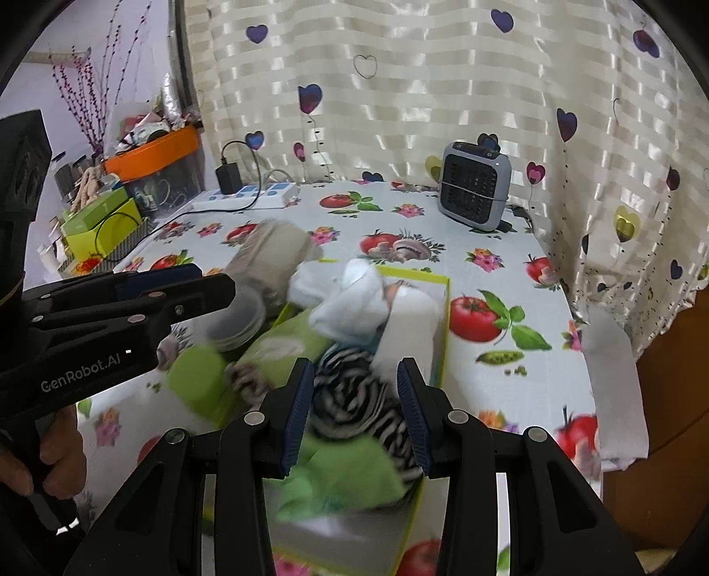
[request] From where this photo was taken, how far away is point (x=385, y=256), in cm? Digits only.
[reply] 36.2
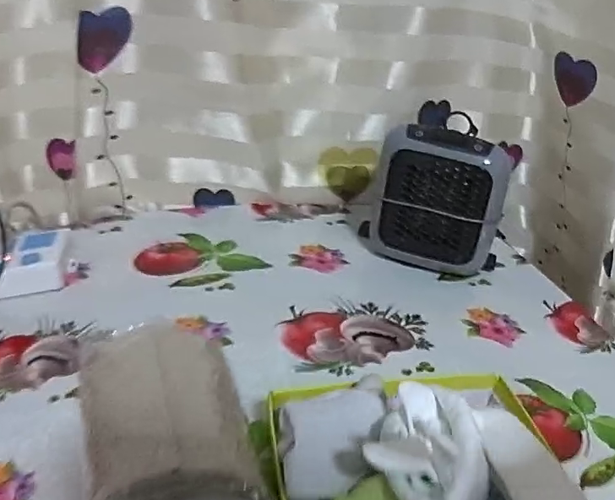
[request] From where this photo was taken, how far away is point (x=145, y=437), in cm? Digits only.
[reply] 20.6
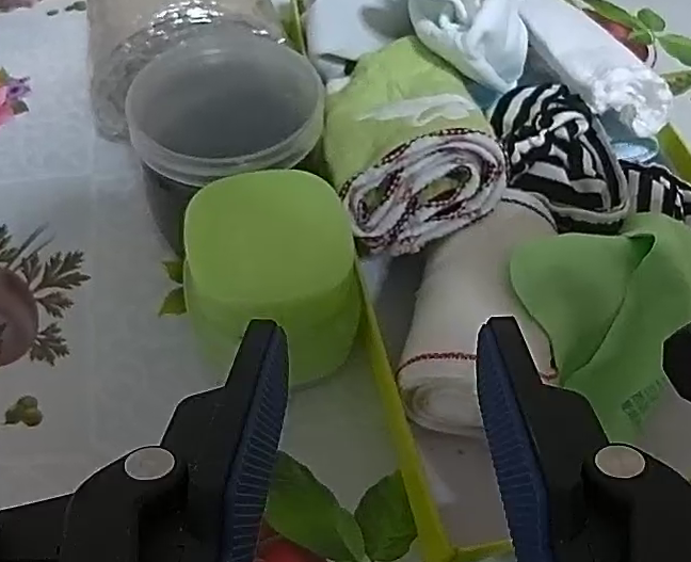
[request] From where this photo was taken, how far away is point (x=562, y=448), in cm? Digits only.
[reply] 8.6
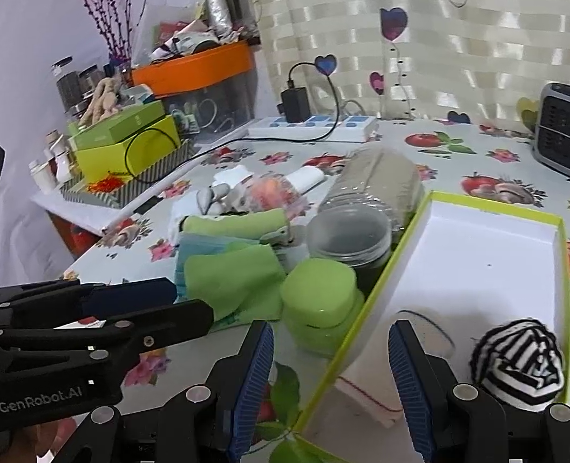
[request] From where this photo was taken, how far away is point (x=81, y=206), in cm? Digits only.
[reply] 64.4
